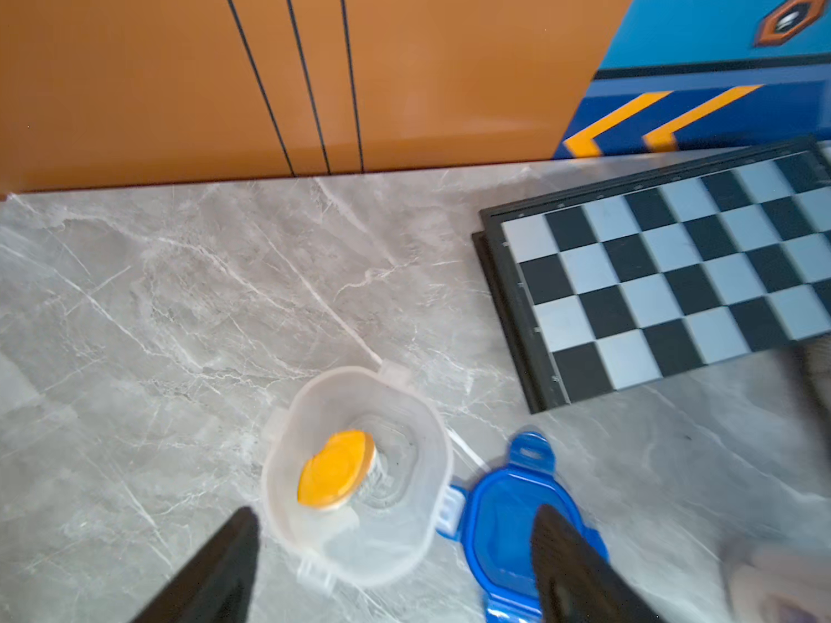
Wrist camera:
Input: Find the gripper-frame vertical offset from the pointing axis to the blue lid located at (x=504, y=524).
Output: 156 millimetres down
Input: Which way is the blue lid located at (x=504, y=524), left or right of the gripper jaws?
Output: Right
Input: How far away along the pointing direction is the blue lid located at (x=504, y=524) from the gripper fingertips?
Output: 111 millimetres
